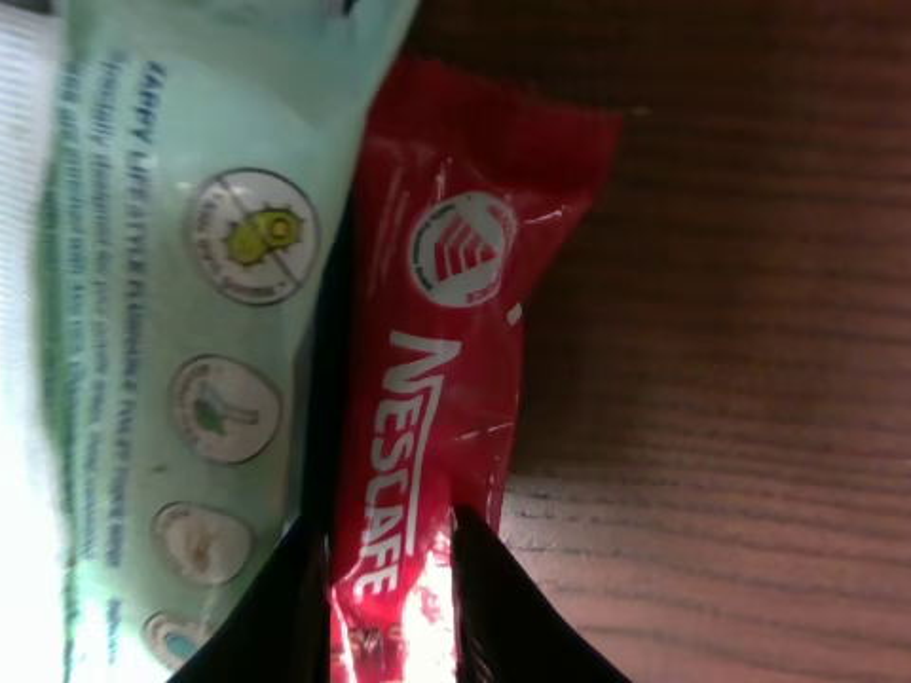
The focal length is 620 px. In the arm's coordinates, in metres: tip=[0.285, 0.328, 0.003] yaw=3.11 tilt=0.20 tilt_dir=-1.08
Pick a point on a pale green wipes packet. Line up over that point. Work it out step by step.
Pale green wipes packet: at (217, 88)
Going straight down, the gripper lands at: (372, 565)
Gap right in the picture ≈ -0.010 m
Gap up in the picture ≈ 0.065 m
Picture right, in the arm's axes = (cos(yaw), sin(yaw)) = (cos(3.11), sin(3.11)) = (-1.000, 0.032)
Picture up, in the arm's axes = (-sin(yaw), cos(yaw)) = (-0.032, -1.000)
Move = gap right · picture right + gap up · picture up = -0.010 · (-1.000, 0.032) + 0.065 · (-0.032, -1.000) = (0.008, -0.065) m
Goal = tip + move = (0.285, 0.328) + (0.008, -0.065) = (0.293, 0.263) m
Distance to move = √(0.008² + (-0.065)²) = 0.065 m
Already lined up (within 0.02 m)? 0.065 ≥ 0.02, so no
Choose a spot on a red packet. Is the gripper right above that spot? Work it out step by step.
Red packet: at (486, 160)
Going straight down, the gripper lands at: (372, 565)
Gap right in the picture ≈ 0.014 m
Gap up in the picture ≈ 0.059 m
Picture right, in the arm's axes = (cos(yaw), sin(yaw)) = (cos(3.11), sin(3.11)) = (-1.000, 0.032)
Picture up, in the arm's axes = (-sin(yaw), cos(yaw)) = (-0.032, -1.000)
Move = gap right · picture right + gap up · picture up = 0.014 · (-1.000, 0.032) + 0.059 · (-0.032, -1.000) = (-0.016, -0.059) m
Goal = tip + move = (0.285, 0.328) + (-0.016, -0.059) = (0.269, 0.269) m
Distance to move = √((-0.016)² + (-0.059)²) = 0.061 m
Lined up (within 0.02 m)? 0.061 ≥ 0.02, so no
